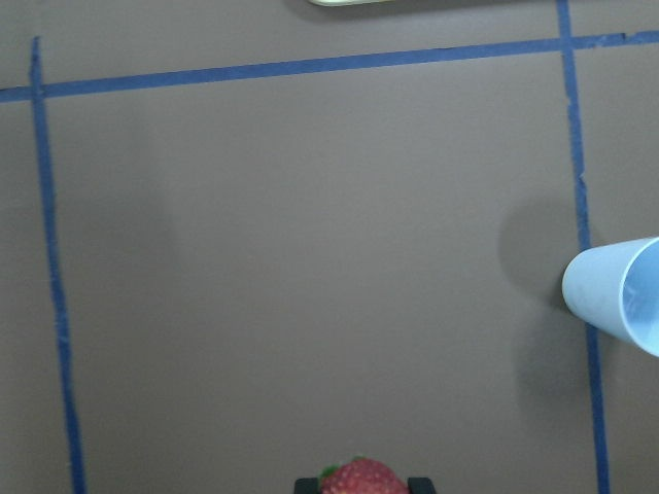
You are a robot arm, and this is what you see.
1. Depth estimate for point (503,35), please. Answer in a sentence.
The range from the camera to point (503,35) is 36.6 cm.
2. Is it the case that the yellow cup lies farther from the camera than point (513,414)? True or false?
I'd need a view that shows the yellow cup, and this one doesn't.
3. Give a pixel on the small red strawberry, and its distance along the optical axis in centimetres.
(362,478), 14.7 cm
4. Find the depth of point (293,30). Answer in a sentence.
In camera coordinates, point (293,30) has a depth of 35.6 cm.
